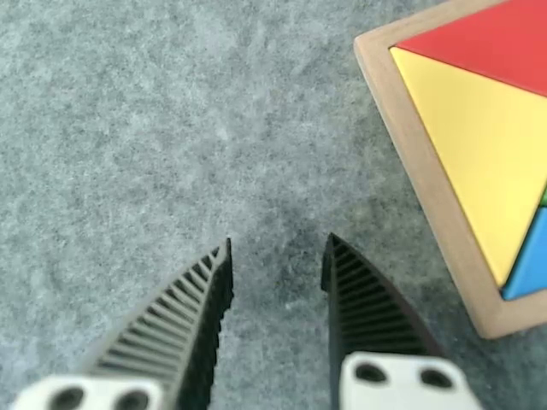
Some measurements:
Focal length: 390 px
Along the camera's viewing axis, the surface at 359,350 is 0.074 meters out.
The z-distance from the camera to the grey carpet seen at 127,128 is 0.137 meters.
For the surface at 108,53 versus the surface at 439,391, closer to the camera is the surface at 439,391.
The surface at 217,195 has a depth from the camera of 0.132 meters.
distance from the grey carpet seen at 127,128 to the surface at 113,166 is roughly 0.014 meters
